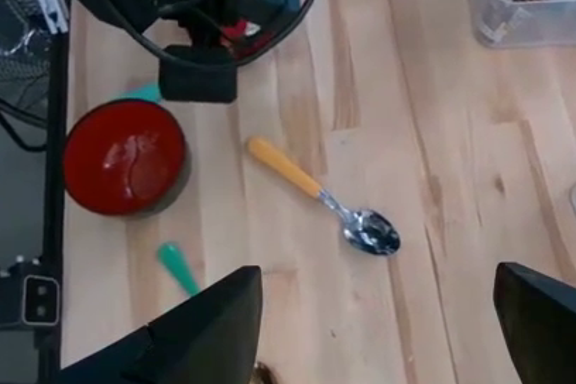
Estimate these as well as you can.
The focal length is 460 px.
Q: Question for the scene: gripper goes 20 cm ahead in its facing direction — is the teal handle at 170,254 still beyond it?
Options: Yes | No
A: Yes
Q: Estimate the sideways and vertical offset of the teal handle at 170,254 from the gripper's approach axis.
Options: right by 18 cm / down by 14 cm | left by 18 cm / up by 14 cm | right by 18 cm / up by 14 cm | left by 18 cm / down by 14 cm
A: left by 18 cm / down by 14 cm
